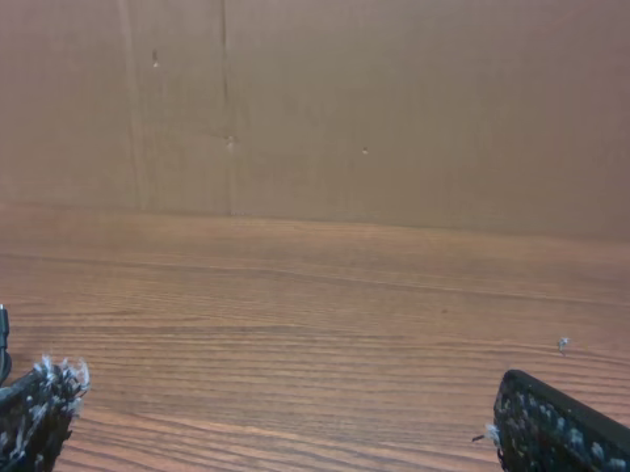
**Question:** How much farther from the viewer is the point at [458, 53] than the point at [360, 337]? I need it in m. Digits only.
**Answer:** 0.133

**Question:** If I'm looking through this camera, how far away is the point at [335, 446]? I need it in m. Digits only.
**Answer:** 0.294

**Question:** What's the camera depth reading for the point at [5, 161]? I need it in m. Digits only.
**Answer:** 0.646

